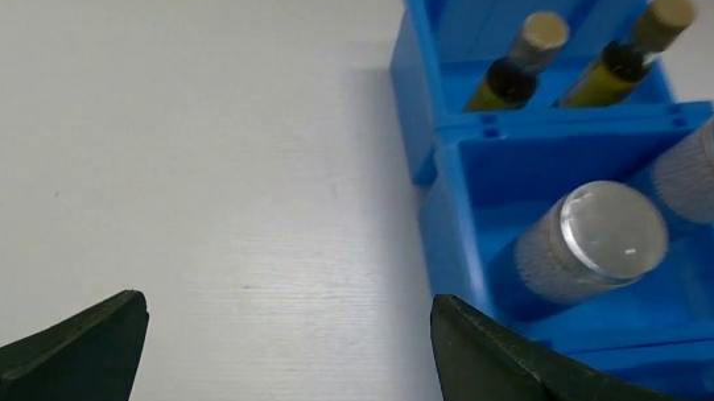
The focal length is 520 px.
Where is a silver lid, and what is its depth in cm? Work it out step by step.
Location: (614, 234)
Edges: (593, 182), (633, 280)
Apparent span = √((633 - 593)² + (280 - 182)²) = 106 px
Real span ≈ 5.7 cm
Depth = focal length · real span / apparent span = 520 · 5.7 / 106 = 28.0 cm
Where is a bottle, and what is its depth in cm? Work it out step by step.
Location: (508, 83)
Edges: (502, 57), (536, 78)
Apparent span = √((536 - 502)² + (78 - 57)²) = 40 px
Real span ≈ 2.6 cm
Depth = focal length · real span / apparent span = 520 · 2.6 / 40 = 33.8 cm
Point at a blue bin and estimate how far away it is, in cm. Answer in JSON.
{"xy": [467, 4], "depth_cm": 42.6}
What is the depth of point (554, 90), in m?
0.487
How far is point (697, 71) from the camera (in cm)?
50.5
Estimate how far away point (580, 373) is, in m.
0.087
